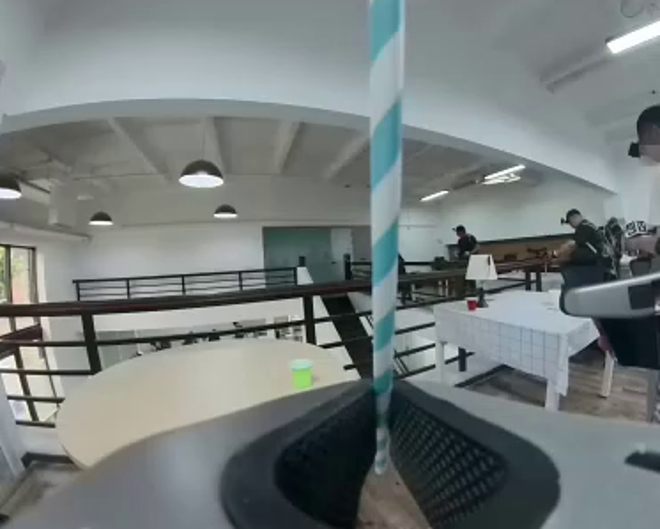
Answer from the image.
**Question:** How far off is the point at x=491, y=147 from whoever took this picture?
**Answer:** 7.3ft.

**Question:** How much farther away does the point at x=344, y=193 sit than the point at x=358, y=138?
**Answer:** 8.9ft.

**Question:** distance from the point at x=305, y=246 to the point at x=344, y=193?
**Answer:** 6.6ft.

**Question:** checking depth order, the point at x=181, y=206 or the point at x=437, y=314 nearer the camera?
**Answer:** The point at x=437, y=314.

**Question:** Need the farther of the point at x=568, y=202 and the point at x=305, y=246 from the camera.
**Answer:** The point at x=305, y=246.

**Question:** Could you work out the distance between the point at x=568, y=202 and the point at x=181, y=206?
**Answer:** 31.7ft.

